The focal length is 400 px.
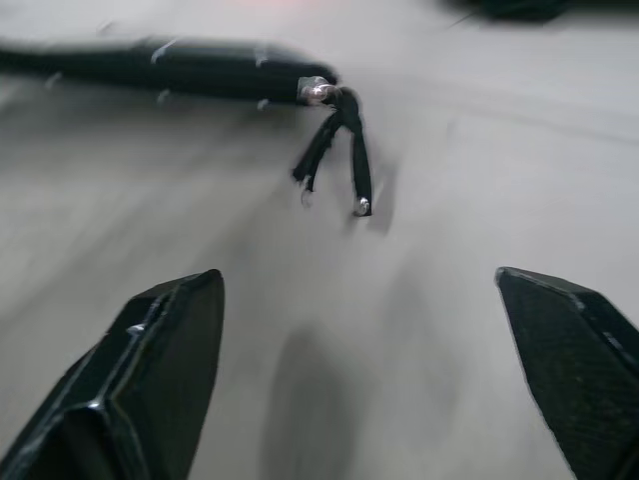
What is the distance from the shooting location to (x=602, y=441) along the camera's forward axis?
0.206 feet

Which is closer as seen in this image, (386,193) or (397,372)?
(397,372)

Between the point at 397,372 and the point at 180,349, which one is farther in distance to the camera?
the point at 397,372

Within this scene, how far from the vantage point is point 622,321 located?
0.066 m

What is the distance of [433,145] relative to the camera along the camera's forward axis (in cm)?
19.7

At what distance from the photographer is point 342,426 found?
0.116 metres

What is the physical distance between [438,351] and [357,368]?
0.088 ft

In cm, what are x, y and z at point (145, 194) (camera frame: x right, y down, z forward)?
(-8.1, -2.2, 18.5)

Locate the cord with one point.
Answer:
(360, 165)

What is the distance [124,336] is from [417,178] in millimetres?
150

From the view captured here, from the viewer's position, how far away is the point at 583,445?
67mm

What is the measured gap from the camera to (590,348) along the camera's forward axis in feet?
0.215

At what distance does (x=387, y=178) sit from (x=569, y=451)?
131 mm

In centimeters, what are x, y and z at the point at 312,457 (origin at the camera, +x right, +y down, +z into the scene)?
(-0.1, 6.1, 11.0)

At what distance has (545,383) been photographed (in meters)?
0.079

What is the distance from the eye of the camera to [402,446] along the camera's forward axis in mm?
111

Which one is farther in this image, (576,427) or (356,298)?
(356,298)

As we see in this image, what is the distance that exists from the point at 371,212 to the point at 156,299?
0.374 feet
